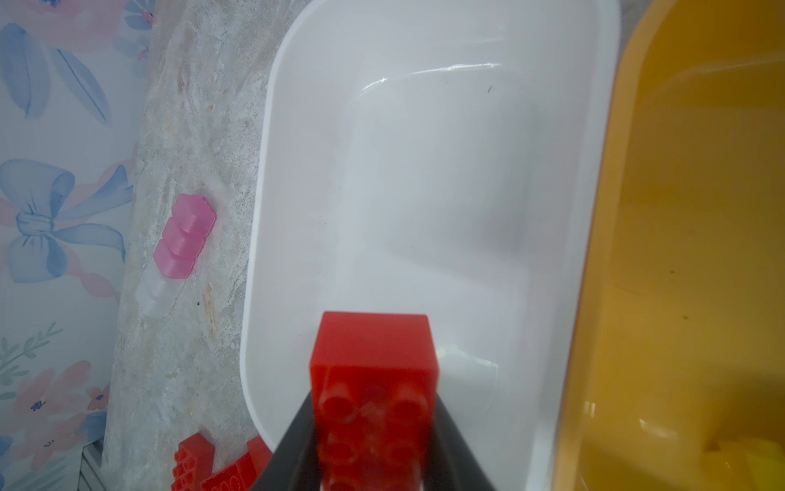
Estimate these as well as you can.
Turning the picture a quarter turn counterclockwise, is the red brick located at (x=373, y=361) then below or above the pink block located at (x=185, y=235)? above
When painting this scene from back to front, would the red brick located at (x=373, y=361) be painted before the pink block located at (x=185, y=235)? no
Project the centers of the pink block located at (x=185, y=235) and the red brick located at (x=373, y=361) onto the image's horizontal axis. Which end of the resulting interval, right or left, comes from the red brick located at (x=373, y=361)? right
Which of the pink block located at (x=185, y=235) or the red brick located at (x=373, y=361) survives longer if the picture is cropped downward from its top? the red brick
